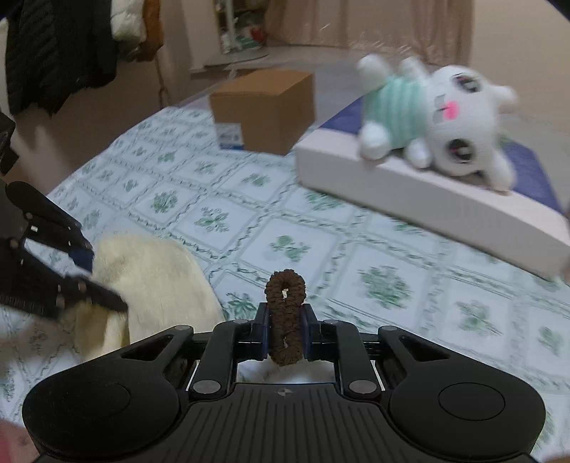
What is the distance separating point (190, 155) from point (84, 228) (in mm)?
208

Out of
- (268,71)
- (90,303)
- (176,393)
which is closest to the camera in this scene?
(176,393)

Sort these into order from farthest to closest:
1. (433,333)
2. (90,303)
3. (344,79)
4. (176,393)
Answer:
1. (344,79)
2. (433,333)
3. (90,303)
4. (176,393)

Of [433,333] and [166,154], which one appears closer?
[433,333]

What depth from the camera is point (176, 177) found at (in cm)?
36.9

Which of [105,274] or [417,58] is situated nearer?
[105,274]

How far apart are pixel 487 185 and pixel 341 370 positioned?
26.7cm

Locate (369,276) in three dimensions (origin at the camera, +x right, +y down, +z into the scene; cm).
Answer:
(7.6, 2.7, 23.0)

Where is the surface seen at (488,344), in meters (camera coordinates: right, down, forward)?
(0.174, 0.083, 0.166)

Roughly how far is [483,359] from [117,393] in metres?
0.239

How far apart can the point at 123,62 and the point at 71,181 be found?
877 millimetres

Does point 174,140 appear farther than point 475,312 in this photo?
Yes

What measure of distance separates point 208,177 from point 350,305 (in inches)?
10.23

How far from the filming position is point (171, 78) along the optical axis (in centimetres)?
120.6

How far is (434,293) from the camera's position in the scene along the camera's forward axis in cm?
20.8

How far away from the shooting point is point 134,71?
3.205 ft

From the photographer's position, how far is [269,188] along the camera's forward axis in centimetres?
32.7

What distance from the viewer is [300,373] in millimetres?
179

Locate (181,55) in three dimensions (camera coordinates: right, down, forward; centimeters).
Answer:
(-59.3, -110.3, 116.9)

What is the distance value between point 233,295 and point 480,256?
0.252m

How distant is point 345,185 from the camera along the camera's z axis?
0.285 metres

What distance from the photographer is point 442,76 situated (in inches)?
7.43

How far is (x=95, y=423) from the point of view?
3.6 cm
